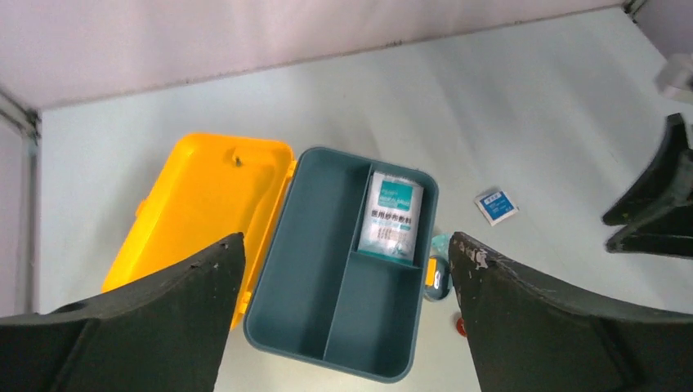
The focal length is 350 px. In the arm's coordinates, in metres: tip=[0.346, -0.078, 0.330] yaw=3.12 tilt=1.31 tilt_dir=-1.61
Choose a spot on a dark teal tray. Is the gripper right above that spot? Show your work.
Dark teal tray: pixel (335, 306)
Going straight down, the gripper lands at: (334, 307)
Offset right in the picture ~ 0.001 m
Offset up in the picture ~ 0.000 m
Picture right, in the arm's axes = (cos(yaw), sin(yaw)) = (cos(3.12), sin(3.12)) = (-1.000, 0.022)
Picture up, in the arm's axes = (-sin(yaw), cos(yaw)) = (-0.022, -1.000)
Move = offset right * picture right + offset up * picture up = 0.001 * (-1.000, 0.022) + 0.000 * (-0.022, -1.000) = (-0.001, 0.000) m
New position = tip + move = (0.346, -0.078) + (-0.001, 0.000) = (0.345, -0.078) m
Distance to move = sqrt((-0.001)**2 + 0.000**2) = 0.001 m
Lined up (within 0.02 m)? 0.001 < 0.02, so yes
